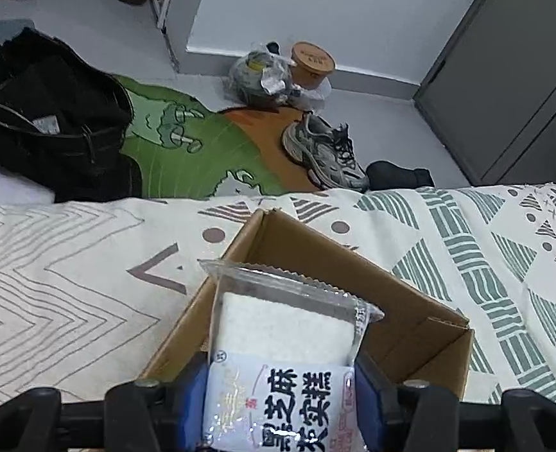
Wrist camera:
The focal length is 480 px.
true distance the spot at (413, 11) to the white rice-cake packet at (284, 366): 59 inches
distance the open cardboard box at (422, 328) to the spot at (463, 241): 9 inches
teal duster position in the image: Teal duster not found
